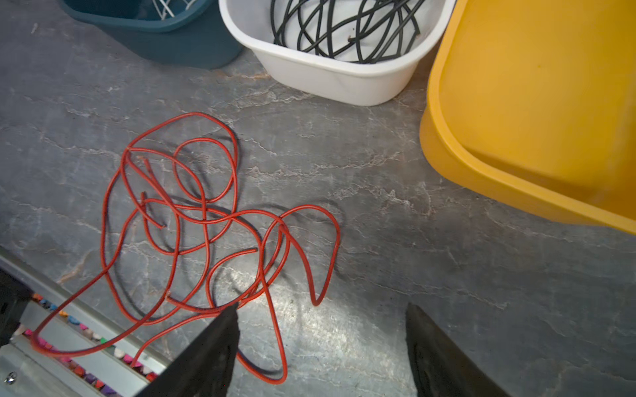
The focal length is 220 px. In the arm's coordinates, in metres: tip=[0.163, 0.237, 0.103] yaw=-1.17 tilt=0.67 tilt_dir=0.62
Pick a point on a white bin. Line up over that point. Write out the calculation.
White bin: pixel (344, 82)
Spot straight below the gripper: (338, 277)
Offset right in the picture ≈ 0.011 m
Offset up in the picture ≈ 0.133 m
Picture right, in the arm's axes = (cos(yaw), sin(yaw)) = (cos(-1.17), sin(-1.17)) = (0.390, -0.921)
Picture up, in the arm's axes = (-sin(yaw), cos(yaw)) = (0.921, 0.390)
Move = offset right × picture right + offset up × picture up = 0.011 × (0.390, -0.921) + 0.133 × (0.921, 0.390) = (0.127, 0.042) m
Target = tip + move = (0.163, 0.237) + (0.127, 0.042) = (0.290, 0.279) m
Length of the move = √(0.127² + 0.042²) = 0.134 m
Lined up before the move (within 0.02 m)? 0.134 ≥ 0.02, so no
